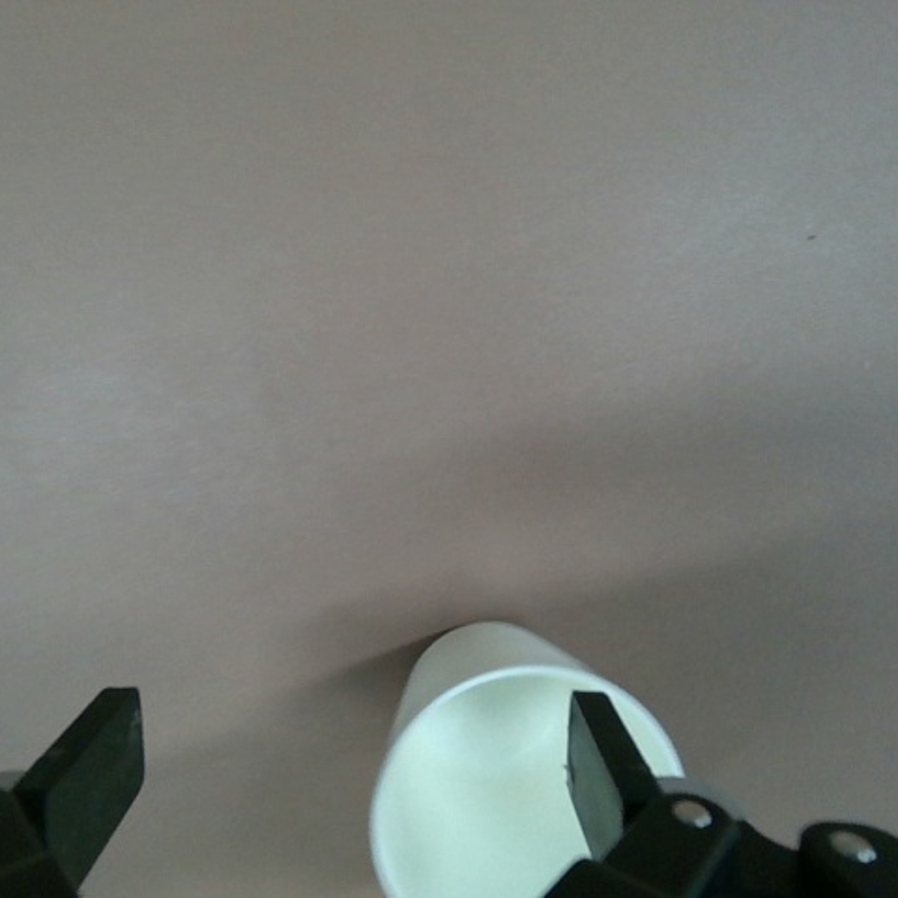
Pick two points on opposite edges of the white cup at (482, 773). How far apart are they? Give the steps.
Actual size ≈ 6.9 cm
Edges: (374, 866), (597, 675)
Size in pixels = √((597 - 374)² + (866 - 675)²) = 294 px
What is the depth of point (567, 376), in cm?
25.5
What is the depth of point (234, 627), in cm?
25.6
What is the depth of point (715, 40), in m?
0.25
